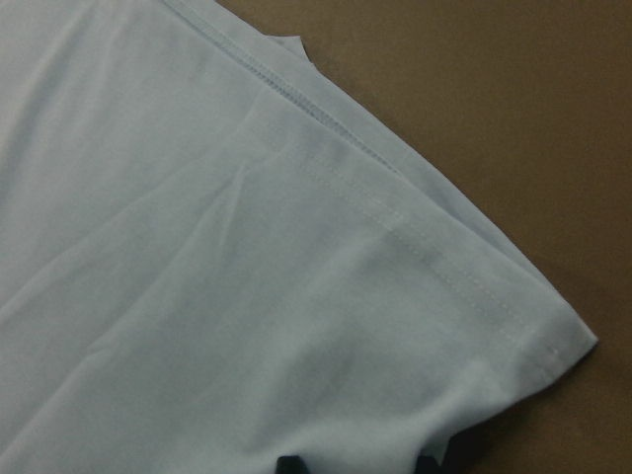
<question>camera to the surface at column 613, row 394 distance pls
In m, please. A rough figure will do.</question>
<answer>I'd say 0.14 meters.</answer>
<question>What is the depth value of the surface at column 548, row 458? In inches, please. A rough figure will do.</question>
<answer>It's about 6 inches away.</answer>
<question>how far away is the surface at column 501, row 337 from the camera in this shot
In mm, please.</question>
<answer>The surface at column 501, row 337 sits about 158 millimeters away.</answer>
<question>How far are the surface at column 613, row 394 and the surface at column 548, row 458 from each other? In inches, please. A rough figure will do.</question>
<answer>Around 1 inch.</answer>
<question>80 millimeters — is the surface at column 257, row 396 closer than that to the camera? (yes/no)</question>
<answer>No</answer>
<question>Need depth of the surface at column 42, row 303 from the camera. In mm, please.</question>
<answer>Looks like 220 millimeters.</answer>
